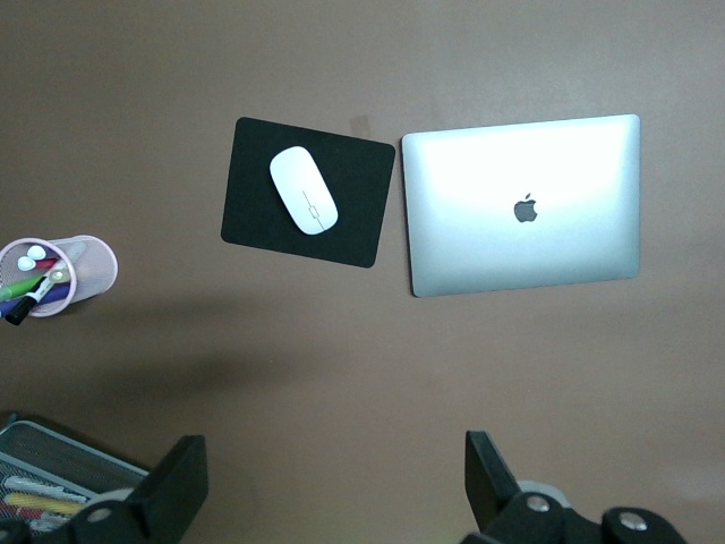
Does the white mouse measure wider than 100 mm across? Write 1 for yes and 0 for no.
0
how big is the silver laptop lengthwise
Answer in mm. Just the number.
300
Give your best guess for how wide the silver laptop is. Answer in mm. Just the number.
207
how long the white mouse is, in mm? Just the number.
113
